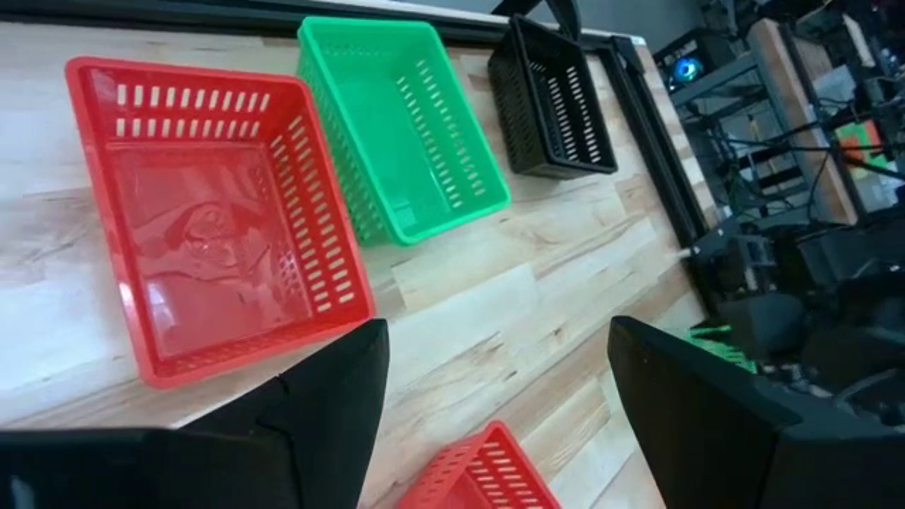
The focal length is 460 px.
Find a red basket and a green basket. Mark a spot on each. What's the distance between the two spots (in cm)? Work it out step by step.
Red basket: at (241, 269), depth ≈ 27.1 cm
Green basket: at (422, 183), depth ≈ 37.9 cm
Offset across the image ≈ 12.1 cm
Depth offset = 37.9 - 27.1 = 10.8 cm
Distance = √(offset across the image² + depth offset²) = √(12.1² + 10.8²) = 16.2 cm
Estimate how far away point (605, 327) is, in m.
0.488
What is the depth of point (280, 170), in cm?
29.3
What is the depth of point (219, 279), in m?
0.263
